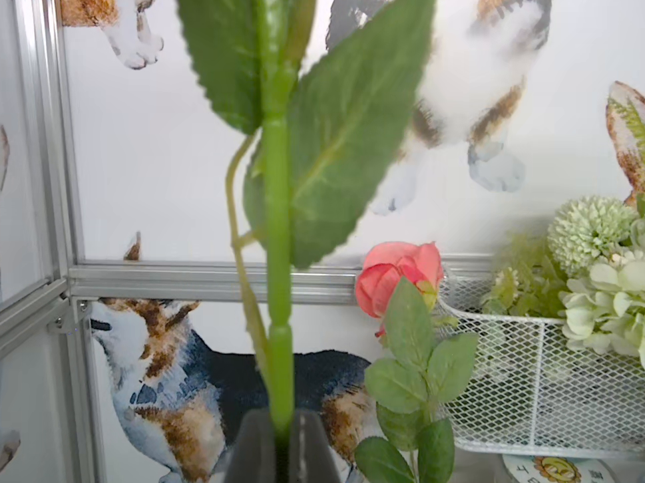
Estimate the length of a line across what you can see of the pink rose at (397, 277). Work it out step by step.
Physical span ≈ 7.0 cm
Endpoints: (356, 286), (442, 268)
Span in pixels = sqrt((442 - 356)^2 + (286 - 268)^2) = 88 px
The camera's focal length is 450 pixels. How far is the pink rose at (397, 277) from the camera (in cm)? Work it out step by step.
Distance = focal length * physical span / span in pixels = 450 * 7.0 / 88 = 35.8 cm
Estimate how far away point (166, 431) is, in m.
0.535
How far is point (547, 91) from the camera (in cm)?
43.1
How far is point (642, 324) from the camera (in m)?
0.284
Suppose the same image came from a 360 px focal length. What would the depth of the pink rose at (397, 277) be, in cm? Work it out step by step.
Distance = focal length * physical span / span in pixels = 360 * 7.0 / 88 = 28.6 cm
